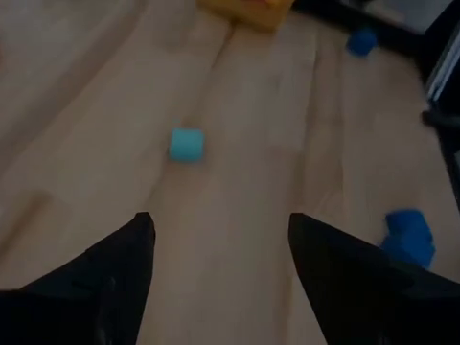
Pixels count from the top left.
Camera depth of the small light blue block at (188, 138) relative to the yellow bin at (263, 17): closer.
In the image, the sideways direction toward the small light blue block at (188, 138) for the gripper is left.
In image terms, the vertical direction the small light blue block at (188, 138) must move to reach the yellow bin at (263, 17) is up.
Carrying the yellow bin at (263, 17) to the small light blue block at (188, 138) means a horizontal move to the left in the frame.
